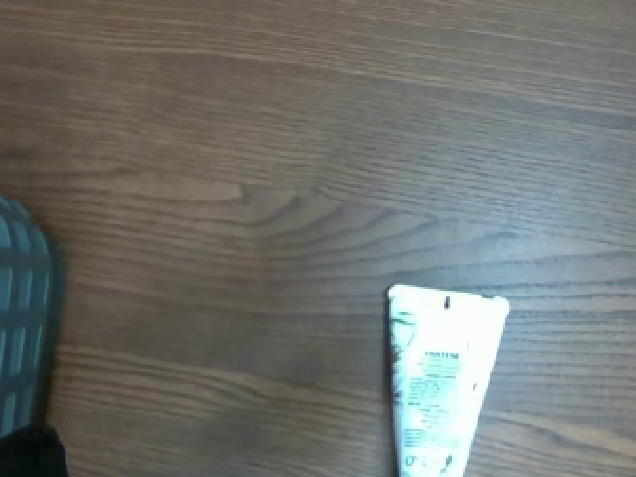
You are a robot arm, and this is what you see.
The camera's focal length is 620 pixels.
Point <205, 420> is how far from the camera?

16.3 inches

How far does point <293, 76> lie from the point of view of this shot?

17.0 inches

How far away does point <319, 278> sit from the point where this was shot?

16.3 inches

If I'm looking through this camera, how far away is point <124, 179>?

17.1 inches

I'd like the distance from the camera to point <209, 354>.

16.4 inches

